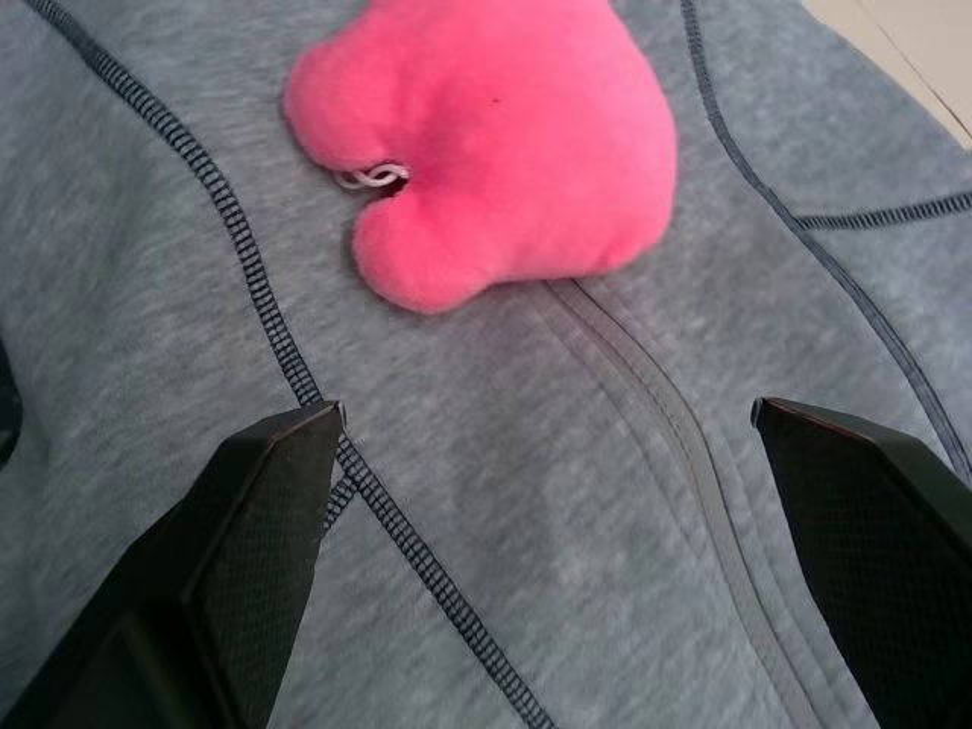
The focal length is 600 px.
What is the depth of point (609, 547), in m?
0.147
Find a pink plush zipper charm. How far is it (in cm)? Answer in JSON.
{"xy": [521, 114], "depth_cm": 13.7}
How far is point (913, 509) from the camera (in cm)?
6.4
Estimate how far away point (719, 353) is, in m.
0.179
